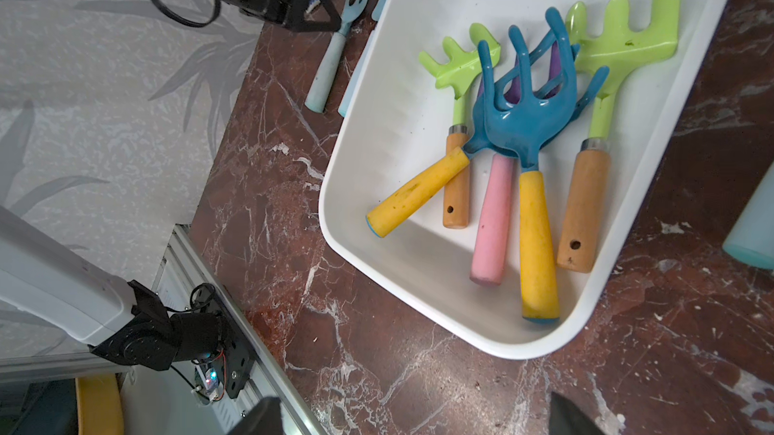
Moving leftward in the image from the yellow handle near (423, 186), is the gripper heading away from or toward the wooden handle near (593, 162)? away from
If you pan a magnifier upward starting at the photo's bottom edge, which of the wooden handle near (593, 162) or the pink handle near (488, 262) does it pass over first? the pink handle
Ranking the objects by how close they appear to the image's bottom edge, closest first, does the pink handle near (488, 262) rank above the yellow handle near (423, 186)? yes
Which side of the wooden handle near (593, 162), left or right as the camera sees it, would you poke so that it slides closer to the yellow handle near (423, 186)? right
